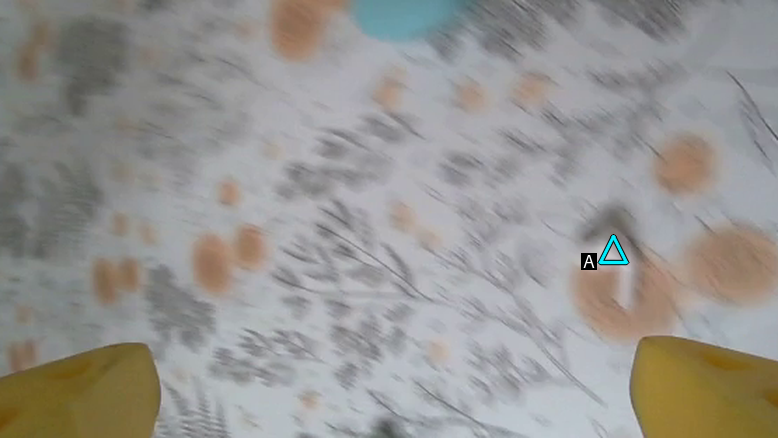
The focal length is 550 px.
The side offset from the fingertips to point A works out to 89mm to the right.
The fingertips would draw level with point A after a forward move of 111mm.
